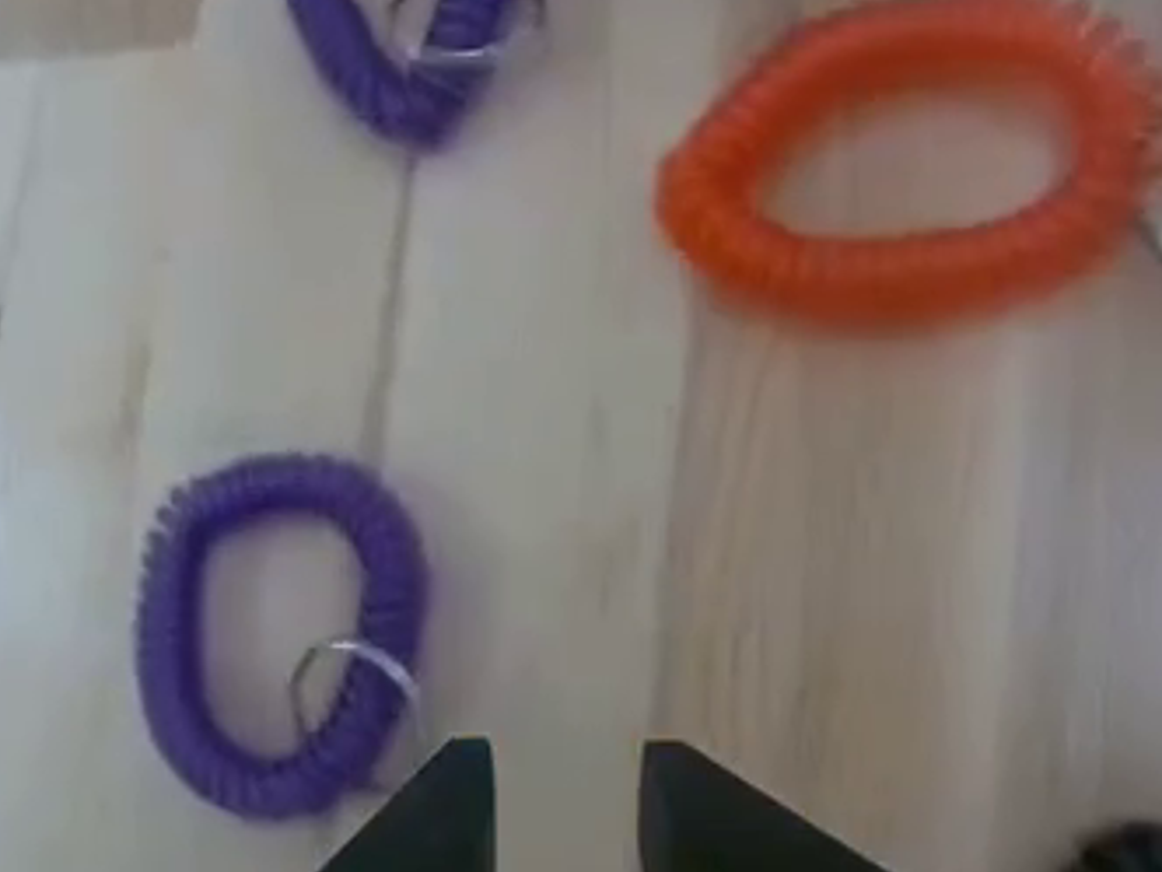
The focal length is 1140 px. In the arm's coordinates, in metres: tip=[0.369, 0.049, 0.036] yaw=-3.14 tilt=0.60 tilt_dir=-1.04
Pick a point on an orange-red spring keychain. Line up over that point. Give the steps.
Orange-red spring keychain: at (901, 47)
Spot straight below the gripper: (654, 768)
Offset right in the image ≈ 0.036 m
Offset up in the image ≈ 0.093 m
Image right, in the arm's axes = (cos(yaw), sin(yaw)) = (cos(-3.14), sin(-3.14)) = (-1.000, -0.002)
Image up, in the arm's axes = (-sin(yaw), cos(yaw)) = (0.002, -1.000)
Move = offset right × image right + offset up × image up = 0.036 × (-1.000, -0.002) + 0.093 × (0.002, -1.000) = (-0.036, -0.093) m
Goal = tip + move = (0.369, 0.049) + (-0.036, -0.093) = (0.333, -0.044) m
Distance to move = √((-0.036)² + (-0.093)²) = 0.100 m
Lined up before moving (within 0.02 m)? 0.100 ≥ 0.02, so no
